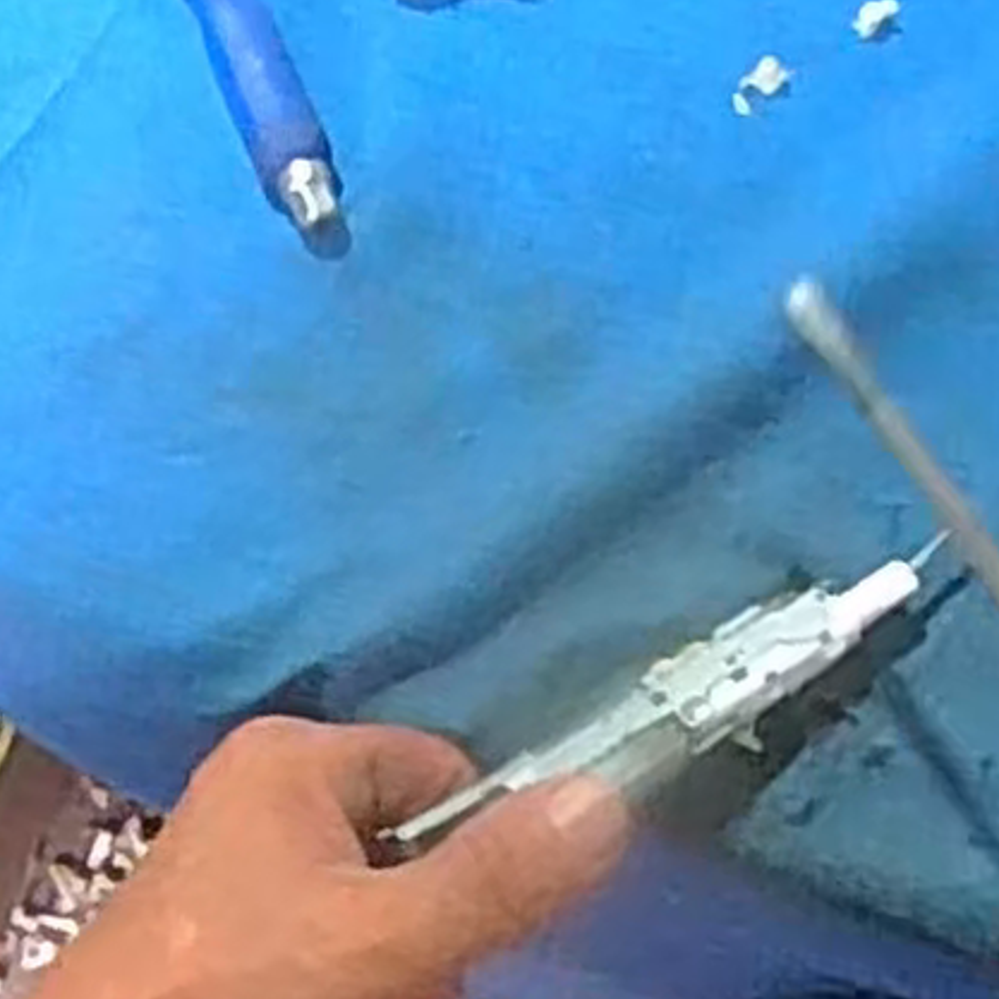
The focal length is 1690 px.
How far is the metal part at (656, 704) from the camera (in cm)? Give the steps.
Edge pixels: (398, 862), (943, 539)
Actual span ~ 13.5 cm
Span in the image = sqrt((943 - 398)**2 + (862 - 539)**2) = 634 px
Depth = focal length * actual span / span in the image = 1690 * 13.5 / 634 = 36.0 cm
